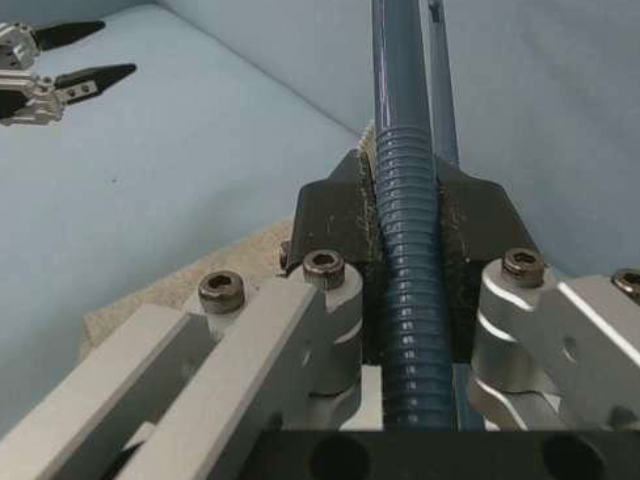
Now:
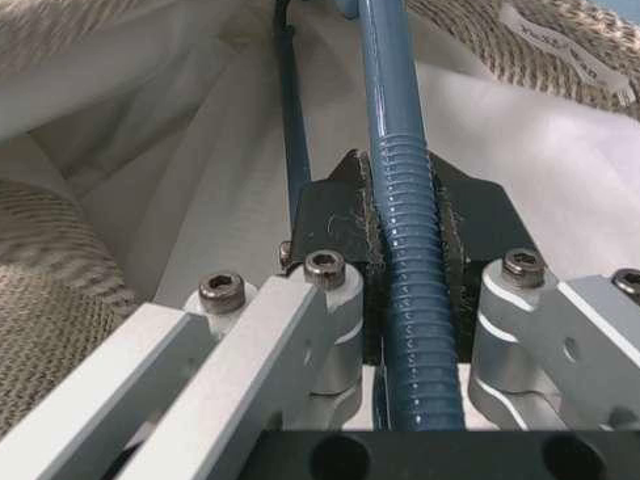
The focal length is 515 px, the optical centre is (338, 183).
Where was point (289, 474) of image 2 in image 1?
on the gripper
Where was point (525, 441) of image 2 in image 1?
on the gripper
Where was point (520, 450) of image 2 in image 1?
on the gripper
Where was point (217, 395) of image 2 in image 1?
on the gripper
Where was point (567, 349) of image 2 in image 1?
on the gripper
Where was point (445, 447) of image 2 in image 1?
on the gripper
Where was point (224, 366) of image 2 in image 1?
on the gripper
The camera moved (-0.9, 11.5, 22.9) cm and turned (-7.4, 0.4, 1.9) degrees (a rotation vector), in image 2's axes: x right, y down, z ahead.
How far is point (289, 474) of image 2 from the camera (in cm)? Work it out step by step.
Match in image 1: it moves with the camera, so can't triangulate
Depth by eye ≈ 7.4 cm
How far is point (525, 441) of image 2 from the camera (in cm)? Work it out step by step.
Match in image 1: it moves with the camera, so can't triangulate
Depth by eye ≈ 7.4 cm
